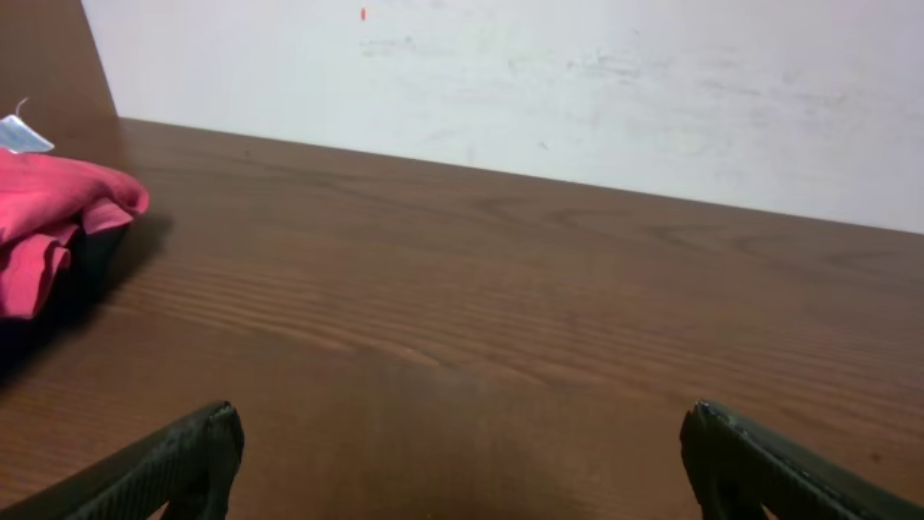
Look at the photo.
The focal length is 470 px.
How much further along its pointing direction must the tool tip go to reach the level of the coral cloth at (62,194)? A rough figure will do. Don't use digits. -> Two hundred twenty-eight millimetres.
Tell me the sideways offset of the coral cloth relative to the end effector. A rough figure will do. Don't use digits. -> Left by two hundred seventy-one millimetres.
